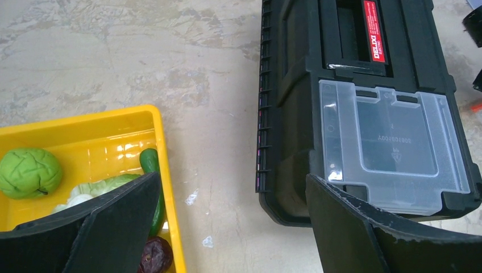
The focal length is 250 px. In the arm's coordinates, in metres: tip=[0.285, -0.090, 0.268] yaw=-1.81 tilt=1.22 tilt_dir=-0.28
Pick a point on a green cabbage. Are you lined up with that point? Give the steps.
Green cabbage: pixel (28, 172)
Going straight down, the gripper lands at: (219, 213)
Error right in the picture ≈ -0.248 m
Error up in the picture ≈ 0.038 m
Picture right, in the arm's axes = (cos(yaw), sin(yaw)) = (cos(-1.81), sin(-1.81)) = (-0.237, -0.972)
Picture up, in the arm's axes = (-sin(yaw), cos(yaw)) = (0.972, -0.237)
Move = error right * picture right + error up * picture up = -0.248 * (-0.237, -0.972) + 0.038 * (0.972, -0.237) = (0.096, 0.232) m
New position = tip + move = (0.285, -0.090) + (0.096, 0.232) = (0.381, 0.142) m
Distance to move = sqrt(0.096^2 + 0.232^2) = 0.251 m
Lined up (within 0.02 m)? 0.251 >= 0.02, so no
